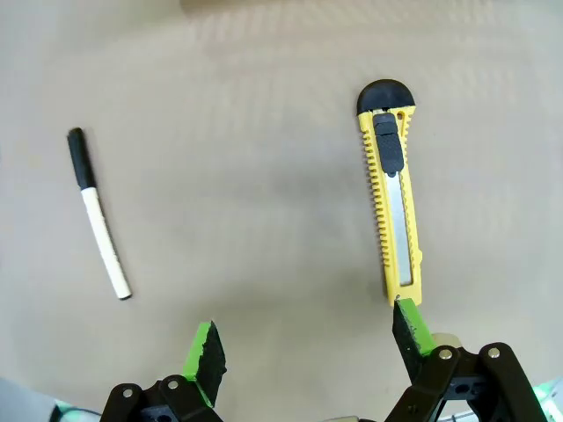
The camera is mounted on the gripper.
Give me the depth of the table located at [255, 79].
19.4 centimeters

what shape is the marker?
a thin, straight cylinder

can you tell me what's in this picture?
a black and white marker and a yellow utility knife lie on a pale grey surface, with the black and green fingers of a gripper at the bottom.

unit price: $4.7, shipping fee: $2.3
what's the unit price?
the unit price is $4.7.

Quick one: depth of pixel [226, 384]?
22.1 centimeters

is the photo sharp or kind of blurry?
it's a bit soft and grainy, but the main objects are still easy to make out.

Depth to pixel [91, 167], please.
21.2 centimeters

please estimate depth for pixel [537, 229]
18.4 centimeters

